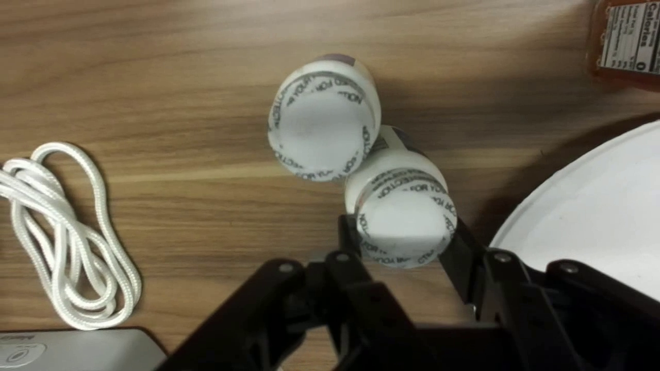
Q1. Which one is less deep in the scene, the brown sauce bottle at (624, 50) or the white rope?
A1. brown sauce bottle

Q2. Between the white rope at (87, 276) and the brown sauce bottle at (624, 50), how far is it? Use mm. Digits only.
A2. 331

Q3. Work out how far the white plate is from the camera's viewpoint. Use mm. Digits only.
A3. 226

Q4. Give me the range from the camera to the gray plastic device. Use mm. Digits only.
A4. 271

